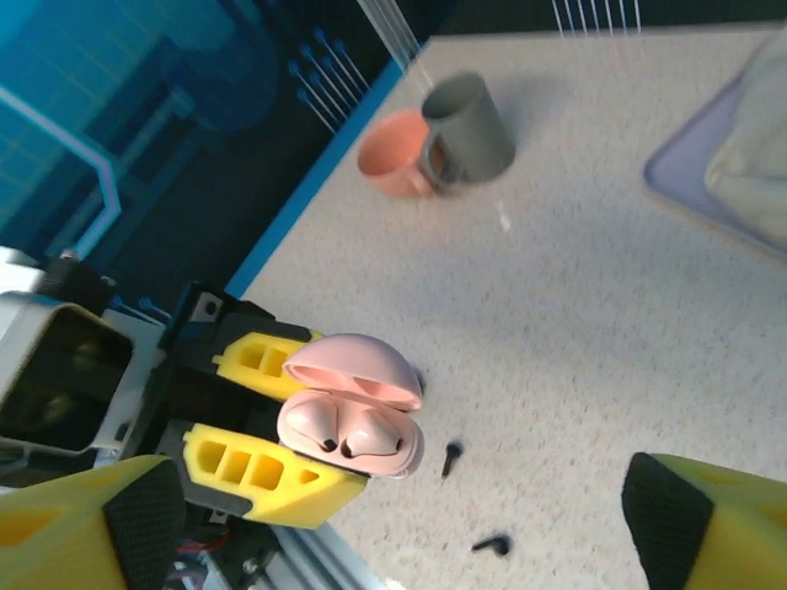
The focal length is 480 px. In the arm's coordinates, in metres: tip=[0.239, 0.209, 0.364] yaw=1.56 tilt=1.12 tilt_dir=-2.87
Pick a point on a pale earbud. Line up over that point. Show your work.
Pale earbud: at (312, 418)
Where the gripper would land: (639, 577)
Gap right in the picture ≈ -0.048 m
Gap up in the picture ≈ 0.029 m
Picture right, in the arm's axes = (cos(yaw), sin(yaw)) = (cos(1.56), sin(1.56)) = (0.011, 1.000)
Picture up, in the arm's axes = (-sin(yaw), cos(yaw)) = (-1.000, 0.011)
Move = gap right * picture right + gap up * picture up = -0.048 * (0.011, 1.000) + 0.029 * (-1.000, 0.011) = (-0.030, -0.048) m
New position = tip + move = (0.239, 0.209) + (-0.030, -0.048) = (0.209, 0.161) m
Distance to move = sqrt((-0.030)^2 + (-0.048)^2) = 0.057 m
Lined up to begin with (within 0.02 m)? 0.057 >= 0.02, so no
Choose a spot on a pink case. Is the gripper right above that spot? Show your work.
Pink case: at (357, 369)
Where the gripper would land: (639, 577)
Gap right in the picture ≈ -0.030 m
Gap up in the picture ≈ 0.041 m
Picture right, in the arm's axes = (cos(yaw), sin(yaw)) = (cos(1.56), sin(1.56)) = (0.011, 1.000)
Picture up, in the arm's axes = (-sin(yaw), cos(yaw)) = (-1.000, 0.011)
Move = gap right * picture right + gap up * picture up = -0.030 * (0.011, 1.000) + 0.041 * (-1.000, 0.011) = (-0.041, -0.030) m
New position = tip + move = (0.239, 0.209) + (-0.041, -0.030) = (0.198, 0.179) m
Distance to move = sqrt((-0.041)^2 + (-0.030)^2) = 0.051 m
Lined up (within 0.02 m)? 0.051 >= 0.02, so no
